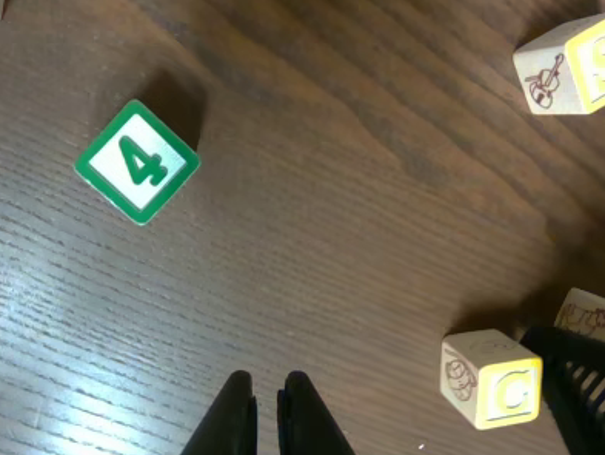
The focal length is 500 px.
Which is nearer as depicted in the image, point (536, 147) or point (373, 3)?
point (373, 3)

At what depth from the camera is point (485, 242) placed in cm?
23.4

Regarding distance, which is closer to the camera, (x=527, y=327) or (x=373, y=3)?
(x=373, y=3)

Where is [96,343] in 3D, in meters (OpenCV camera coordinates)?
(-0.083, 0.046, 0.195)

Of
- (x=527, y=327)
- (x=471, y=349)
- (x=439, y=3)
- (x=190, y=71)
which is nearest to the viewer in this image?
(x=190, y=71)

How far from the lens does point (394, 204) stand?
218 mm

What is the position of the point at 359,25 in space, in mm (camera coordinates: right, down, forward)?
(22, -79, 197)

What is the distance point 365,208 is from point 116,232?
10.2 cm

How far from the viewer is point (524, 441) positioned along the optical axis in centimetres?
26.6

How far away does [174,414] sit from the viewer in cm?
21.1

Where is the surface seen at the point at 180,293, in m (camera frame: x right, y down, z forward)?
(-0.050, 0.027, 0.200)

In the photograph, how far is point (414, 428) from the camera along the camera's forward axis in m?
0.246

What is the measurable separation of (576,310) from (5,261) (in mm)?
252

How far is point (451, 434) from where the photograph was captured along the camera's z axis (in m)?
0.253

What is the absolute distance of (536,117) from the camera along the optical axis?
0.227 meters

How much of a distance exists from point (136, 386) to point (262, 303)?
0.063 meters

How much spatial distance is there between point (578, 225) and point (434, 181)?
0.080 meters

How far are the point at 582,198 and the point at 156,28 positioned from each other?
0.204m

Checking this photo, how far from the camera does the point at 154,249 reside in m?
0.193

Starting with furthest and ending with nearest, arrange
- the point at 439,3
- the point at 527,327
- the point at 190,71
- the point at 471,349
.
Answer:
1. the point at 527,327
2. the point at 471,349
3. the point at 439,3
4. the point at 190,71

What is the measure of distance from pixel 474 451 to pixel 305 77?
7.93 inches

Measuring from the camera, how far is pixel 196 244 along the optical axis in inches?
7.79

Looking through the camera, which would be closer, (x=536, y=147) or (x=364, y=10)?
(x=364, y=10)
